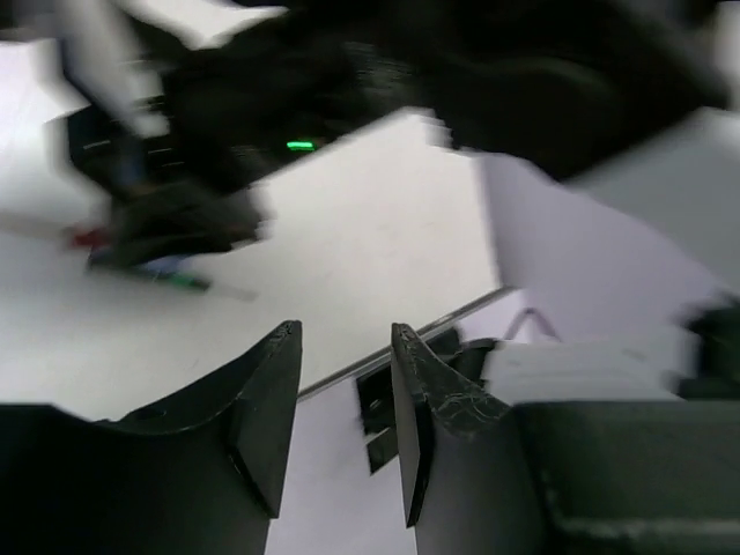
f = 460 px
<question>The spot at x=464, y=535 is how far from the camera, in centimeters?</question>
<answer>5.9 cm</answer>
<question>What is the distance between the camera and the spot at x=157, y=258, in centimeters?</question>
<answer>25.2 cm</answer>
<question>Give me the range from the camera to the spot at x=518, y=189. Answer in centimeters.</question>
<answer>72.6 cm</answer>
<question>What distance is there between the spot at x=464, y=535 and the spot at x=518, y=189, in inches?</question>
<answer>28.8 in</answer>
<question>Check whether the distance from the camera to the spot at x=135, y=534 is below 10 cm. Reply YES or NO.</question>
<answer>YES</answer>
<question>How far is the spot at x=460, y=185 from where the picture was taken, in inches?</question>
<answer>26.4 in</answer>
